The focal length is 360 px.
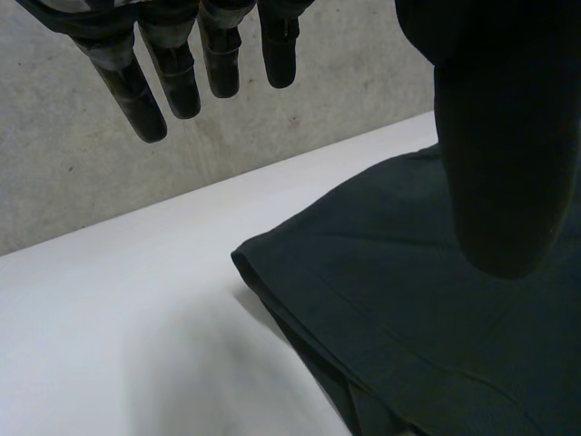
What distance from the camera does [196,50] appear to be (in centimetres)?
61.6

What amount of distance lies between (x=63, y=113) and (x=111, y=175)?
117 millimetres

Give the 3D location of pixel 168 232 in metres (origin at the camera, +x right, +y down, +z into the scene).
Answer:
(-0.195, 0.017, 0.564)

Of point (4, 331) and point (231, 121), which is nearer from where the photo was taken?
point (4, 331)

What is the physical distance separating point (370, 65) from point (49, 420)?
2.688ft

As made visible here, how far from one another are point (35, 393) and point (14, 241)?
332 mm

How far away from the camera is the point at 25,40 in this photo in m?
0.506

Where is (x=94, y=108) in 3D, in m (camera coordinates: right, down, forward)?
(-0.316, -0.181, 0.570)

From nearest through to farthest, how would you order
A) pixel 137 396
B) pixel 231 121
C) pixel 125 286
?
pixel 137 396 → pixel 125 286 → pixel 231 121

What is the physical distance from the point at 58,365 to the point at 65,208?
0.313 m

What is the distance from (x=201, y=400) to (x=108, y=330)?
149mm

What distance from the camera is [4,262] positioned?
20.97 inches

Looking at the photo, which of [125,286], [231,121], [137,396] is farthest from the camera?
[231,121]

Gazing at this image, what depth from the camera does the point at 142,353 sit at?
37.4 cm

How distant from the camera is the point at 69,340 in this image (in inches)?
15.39

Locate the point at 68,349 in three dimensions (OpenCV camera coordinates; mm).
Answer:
(-240, 138, 380)

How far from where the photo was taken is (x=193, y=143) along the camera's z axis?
661 mm

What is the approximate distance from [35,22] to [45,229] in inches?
12.21

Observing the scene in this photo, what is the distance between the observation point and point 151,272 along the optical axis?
485mm

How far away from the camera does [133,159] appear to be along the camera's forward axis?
61.8cm

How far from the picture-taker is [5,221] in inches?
21.81

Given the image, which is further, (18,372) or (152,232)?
(152,232)

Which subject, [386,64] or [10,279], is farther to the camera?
[386,64]
